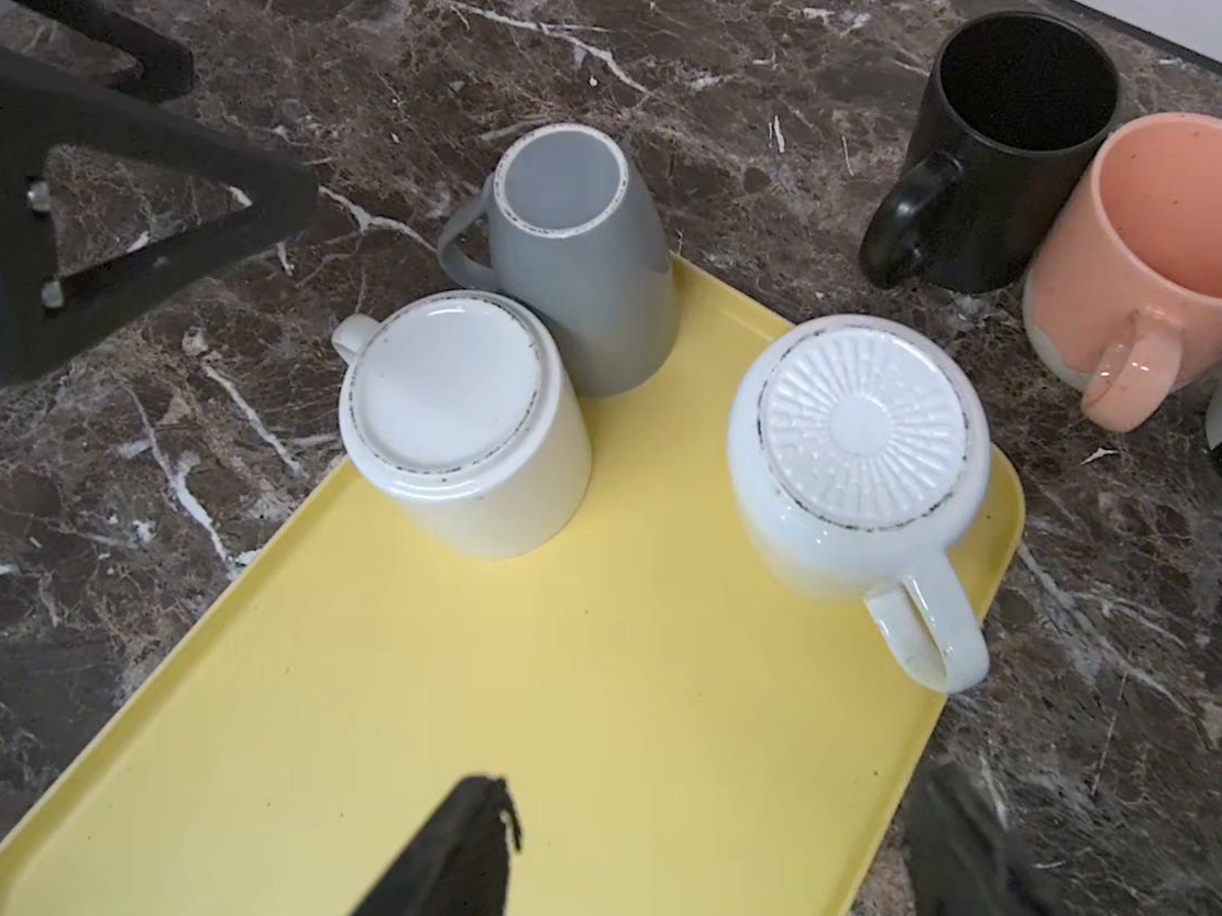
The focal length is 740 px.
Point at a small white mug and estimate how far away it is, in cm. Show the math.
Pixel: (457, 411)
Edge pixels: (430, 296), (494, 557)
Size in the image = √((494 - 430)² + (557 - 296)²) = 269 px
Physical size ≈ 10.2 cm
Depth = focal length × physical size / size in the image = 740 × 10.2 / 269 = 28.1 cm
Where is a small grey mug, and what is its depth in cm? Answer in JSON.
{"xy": [581, 261], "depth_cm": 28.2}
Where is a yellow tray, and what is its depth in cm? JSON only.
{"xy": [698, 718], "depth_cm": 29.9}
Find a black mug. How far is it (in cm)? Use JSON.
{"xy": [1021, 100], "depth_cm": 36.0}
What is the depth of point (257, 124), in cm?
44.0
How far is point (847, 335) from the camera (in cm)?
27.1
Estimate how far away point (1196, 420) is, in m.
0.356
